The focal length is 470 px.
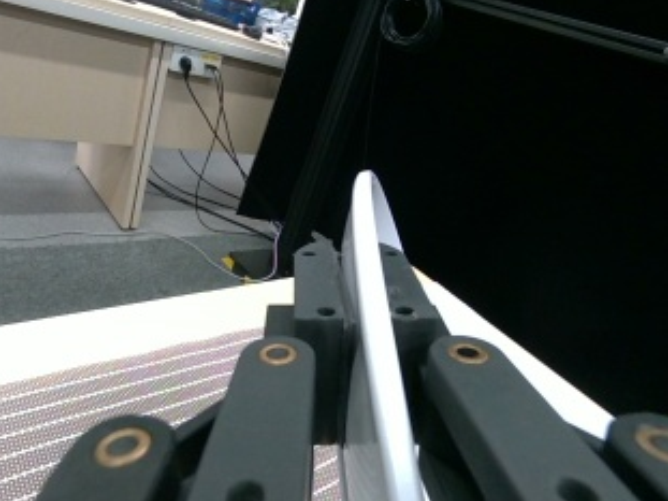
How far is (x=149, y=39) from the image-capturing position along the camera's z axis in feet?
4.492

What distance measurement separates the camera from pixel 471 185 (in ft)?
4.166

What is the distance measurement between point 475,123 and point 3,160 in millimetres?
1806

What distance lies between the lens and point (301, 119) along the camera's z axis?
1503mm

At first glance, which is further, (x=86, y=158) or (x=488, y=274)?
(x=86, y=158)

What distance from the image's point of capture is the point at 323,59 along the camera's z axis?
4.604 feet

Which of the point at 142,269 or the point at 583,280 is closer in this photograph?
the point at 583,280

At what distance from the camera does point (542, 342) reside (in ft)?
3.839

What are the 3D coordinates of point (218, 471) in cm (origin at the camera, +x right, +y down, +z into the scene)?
(-1.2, 2.3, 4.8)

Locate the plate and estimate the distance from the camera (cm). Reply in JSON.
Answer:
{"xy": [370, 315], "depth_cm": 8.0}

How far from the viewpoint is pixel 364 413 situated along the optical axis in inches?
2.93

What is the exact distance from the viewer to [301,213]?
1.614 m

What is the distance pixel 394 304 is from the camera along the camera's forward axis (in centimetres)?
8.5

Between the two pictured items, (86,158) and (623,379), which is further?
(86,158)

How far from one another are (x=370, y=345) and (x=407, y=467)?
0.76 inches

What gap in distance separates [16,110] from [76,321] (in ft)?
4.062

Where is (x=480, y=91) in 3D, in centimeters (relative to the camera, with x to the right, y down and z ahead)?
(38.0, -41.5, 123.3)

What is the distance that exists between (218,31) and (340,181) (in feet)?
2.101
